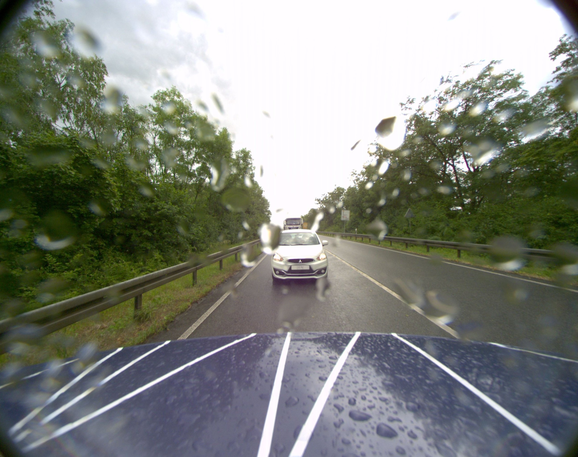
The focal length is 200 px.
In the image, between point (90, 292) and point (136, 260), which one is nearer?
point (90, 292)

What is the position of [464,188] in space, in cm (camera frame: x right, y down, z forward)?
(1273, -309, 1485)

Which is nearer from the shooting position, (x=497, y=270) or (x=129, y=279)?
(x=129, y=279)

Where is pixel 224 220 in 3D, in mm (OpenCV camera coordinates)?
(-5973, -961, 18515)

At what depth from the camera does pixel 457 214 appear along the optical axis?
14761 mm

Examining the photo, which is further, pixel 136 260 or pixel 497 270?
pixel 136 260

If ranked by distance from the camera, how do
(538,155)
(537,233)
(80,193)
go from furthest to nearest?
(538,155) → (537,233) → (80,193)

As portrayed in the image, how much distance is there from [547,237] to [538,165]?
383cm

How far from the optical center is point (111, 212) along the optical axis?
6558 millimetres

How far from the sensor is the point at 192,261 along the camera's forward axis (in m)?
10.6

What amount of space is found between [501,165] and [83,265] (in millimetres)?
18331

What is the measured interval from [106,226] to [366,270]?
10035 millimetres

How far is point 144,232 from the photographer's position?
9030 mm

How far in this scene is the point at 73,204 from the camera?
600cm

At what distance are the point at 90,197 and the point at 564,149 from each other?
58.6 feet

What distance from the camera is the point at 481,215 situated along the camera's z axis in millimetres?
10807

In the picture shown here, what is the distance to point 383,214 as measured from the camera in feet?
75.5

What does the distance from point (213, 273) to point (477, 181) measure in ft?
59.7

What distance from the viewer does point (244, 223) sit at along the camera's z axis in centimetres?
2632

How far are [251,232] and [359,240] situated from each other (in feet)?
47.4

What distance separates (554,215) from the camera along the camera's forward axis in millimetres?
6995

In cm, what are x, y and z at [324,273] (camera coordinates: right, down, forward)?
(95, 119, 568)

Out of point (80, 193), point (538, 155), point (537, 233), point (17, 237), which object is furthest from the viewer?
point (538, 155)
